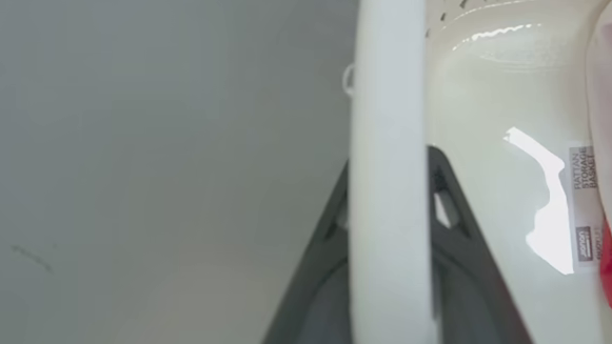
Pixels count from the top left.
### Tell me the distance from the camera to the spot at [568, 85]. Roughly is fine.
190mm

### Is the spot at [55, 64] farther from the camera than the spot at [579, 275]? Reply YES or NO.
YES

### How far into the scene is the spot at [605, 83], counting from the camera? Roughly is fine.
178mm

